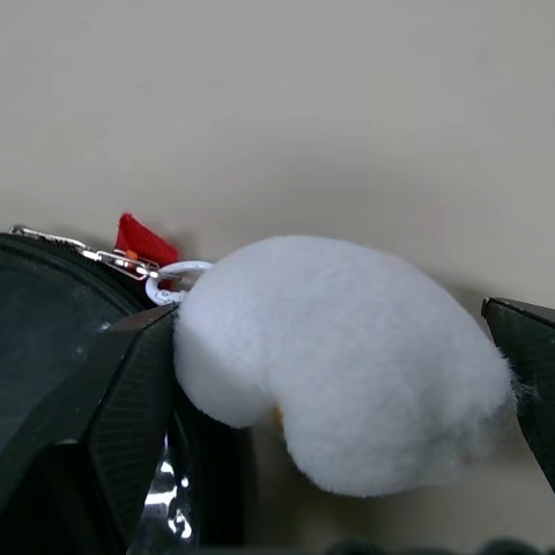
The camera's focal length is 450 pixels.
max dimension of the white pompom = 63 mm
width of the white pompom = 40 mm
